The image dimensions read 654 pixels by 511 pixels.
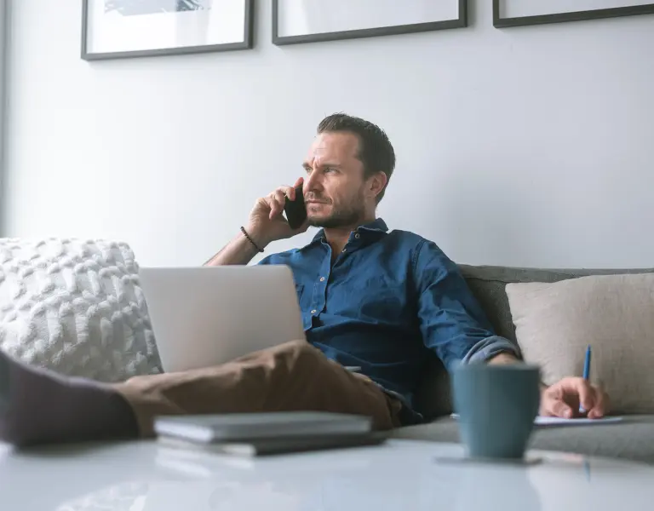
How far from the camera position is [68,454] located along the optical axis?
2.78 feet

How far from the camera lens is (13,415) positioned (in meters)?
0.84

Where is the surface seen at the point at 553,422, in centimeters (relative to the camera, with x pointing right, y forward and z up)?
(36, 125, -26)

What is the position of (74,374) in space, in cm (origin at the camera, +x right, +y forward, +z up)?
(-54, 169, -25)

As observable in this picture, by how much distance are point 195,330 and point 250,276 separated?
143 millimetres

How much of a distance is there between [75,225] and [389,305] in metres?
1.28

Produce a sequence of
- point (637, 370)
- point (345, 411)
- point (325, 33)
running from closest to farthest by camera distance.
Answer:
1. point (345, 411)
2. point (637, 370)
3. point (325, 33)

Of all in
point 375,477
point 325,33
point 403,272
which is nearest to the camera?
point 375,477

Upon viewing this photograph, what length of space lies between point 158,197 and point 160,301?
1399 millimetres

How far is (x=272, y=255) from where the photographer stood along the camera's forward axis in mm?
2191

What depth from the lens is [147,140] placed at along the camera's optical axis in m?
2.62

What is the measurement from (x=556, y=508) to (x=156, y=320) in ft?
2.53

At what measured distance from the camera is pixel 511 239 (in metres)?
2.22

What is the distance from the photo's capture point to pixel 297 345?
3.77 feet

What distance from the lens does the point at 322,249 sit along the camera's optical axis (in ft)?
6.98

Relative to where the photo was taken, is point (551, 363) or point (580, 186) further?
point (580, 186)

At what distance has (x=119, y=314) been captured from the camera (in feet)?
5.83

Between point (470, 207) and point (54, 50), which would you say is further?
point (54, 50)

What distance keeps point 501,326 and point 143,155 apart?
4.44 ft

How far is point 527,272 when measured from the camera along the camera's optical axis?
76.1 inches

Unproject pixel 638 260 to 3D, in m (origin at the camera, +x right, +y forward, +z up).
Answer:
(0.83, 2.12, -0.01)

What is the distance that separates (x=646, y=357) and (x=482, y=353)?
0.34 metres

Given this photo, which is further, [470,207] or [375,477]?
[470,207]
